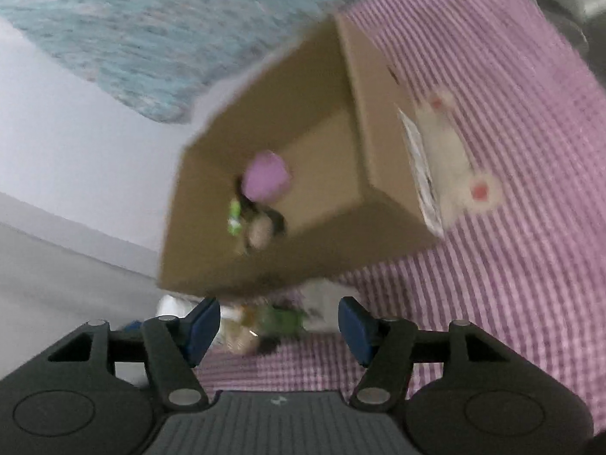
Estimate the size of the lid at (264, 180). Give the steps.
Physical size ≈ 7.1 cm
Edge pixels: (249, 200), (282, 158)
Size in the image = √((282 − 249)² + (200 − 158)²) = 53 px
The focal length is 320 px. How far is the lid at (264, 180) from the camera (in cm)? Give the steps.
Distance = focal length × physical size ÷ size in the image = 320 × 7.1 ÷ 53 = 42.9 cm
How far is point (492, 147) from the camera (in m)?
0.216
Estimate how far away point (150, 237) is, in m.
0.967
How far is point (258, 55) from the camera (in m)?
0.960
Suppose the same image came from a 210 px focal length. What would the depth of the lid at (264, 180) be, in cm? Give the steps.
Distance = focal length × physical size ÷ size in the image = 210 × 7.1 ÷ 53 = 28.1 cm
